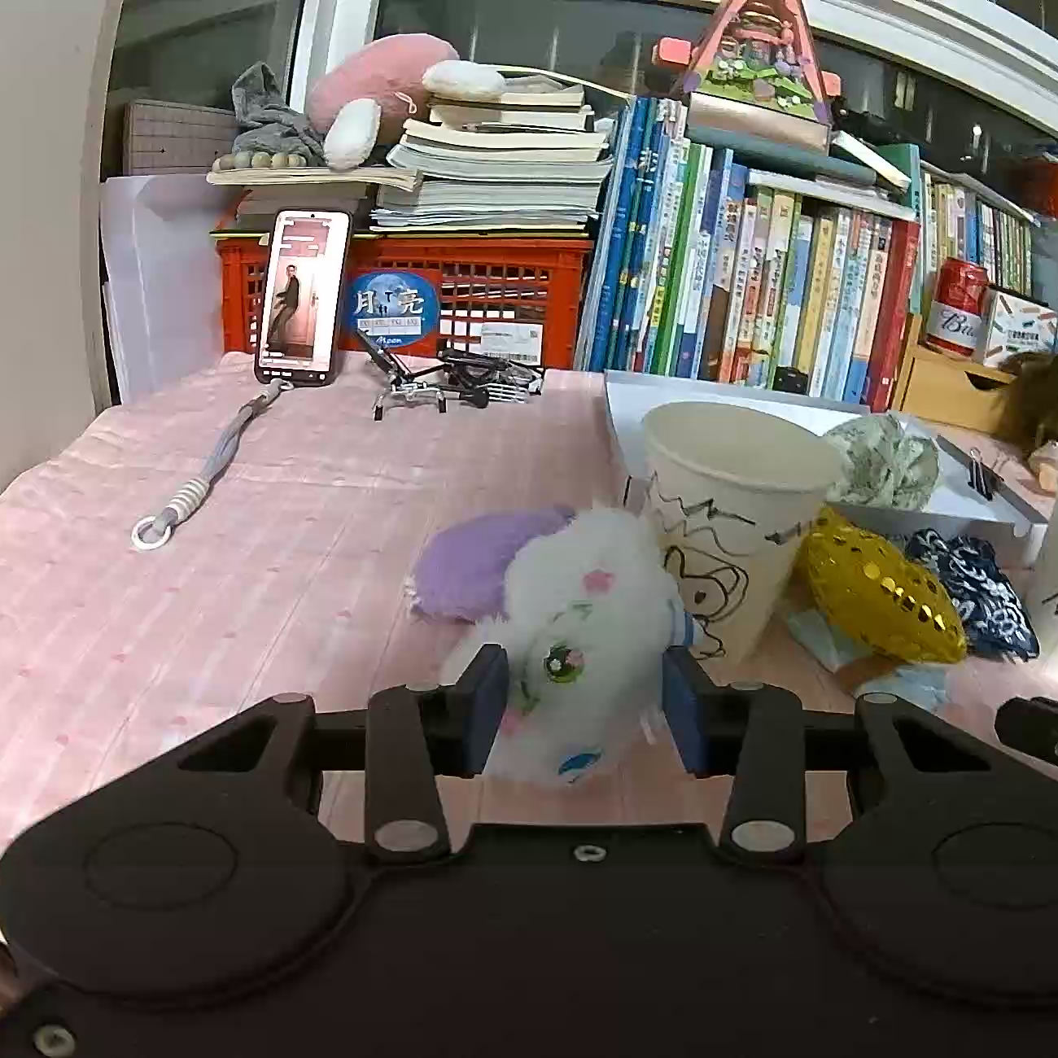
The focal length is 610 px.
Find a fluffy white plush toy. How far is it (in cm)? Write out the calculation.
Location: (594, 611)
Endpoints: (505, 608), (654, 706)
Span in the image = sqrt((654 - 505)^2 + (706 - 608)^2) = 178 px
Actual span ≈ 4.3 cm
Distance = focal length * actual span / span in the image = 610 * 4.3 / 178 = 14.7 cm
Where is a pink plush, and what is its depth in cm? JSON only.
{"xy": [391, 63], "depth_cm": 43.9}
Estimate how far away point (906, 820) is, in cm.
5.6
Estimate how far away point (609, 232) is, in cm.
54.9
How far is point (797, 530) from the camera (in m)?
0.202
